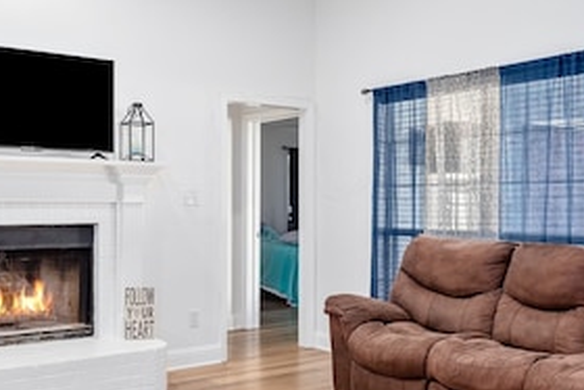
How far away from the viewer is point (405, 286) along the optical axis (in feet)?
15.6

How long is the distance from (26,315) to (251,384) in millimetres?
1597

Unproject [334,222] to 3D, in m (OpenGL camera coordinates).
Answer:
(0.35, -0.23, -5.98)

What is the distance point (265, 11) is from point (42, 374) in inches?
131

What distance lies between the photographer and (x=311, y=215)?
6.11m

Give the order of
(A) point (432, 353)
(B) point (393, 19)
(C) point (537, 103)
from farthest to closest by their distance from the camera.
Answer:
(B) point (393, 19), (C) point (537, 103), (A) point (432, 353)

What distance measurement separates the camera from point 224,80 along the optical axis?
5.65 metres

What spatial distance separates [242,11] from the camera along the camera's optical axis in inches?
228

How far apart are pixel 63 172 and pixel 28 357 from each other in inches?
47.8

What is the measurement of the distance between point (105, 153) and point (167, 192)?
605mm

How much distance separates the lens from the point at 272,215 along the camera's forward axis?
9894 millimetres

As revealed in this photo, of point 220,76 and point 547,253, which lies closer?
point 547,253

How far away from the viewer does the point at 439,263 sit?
4578mm

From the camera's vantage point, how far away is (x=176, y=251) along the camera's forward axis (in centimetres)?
537

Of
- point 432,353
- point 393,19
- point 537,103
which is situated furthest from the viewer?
point 393,19

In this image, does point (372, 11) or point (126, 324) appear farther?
point (372, 11)

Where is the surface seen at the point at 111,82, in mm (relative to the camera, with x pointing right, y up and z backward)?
(-1240, 765, -4984)

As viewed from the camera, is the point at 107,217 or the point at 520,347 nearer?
the point at 520,347

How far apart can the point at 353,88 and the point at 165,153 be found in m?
1.62

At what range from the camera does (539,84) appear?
4.56 metres

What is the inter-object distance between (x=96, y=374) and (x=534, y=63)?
10.8 ft

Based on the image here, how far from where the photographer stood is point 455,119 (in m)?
5.05

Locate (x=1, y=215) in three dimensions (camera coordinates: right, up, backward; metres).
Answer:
(-1.83, -0.13, -4.50)
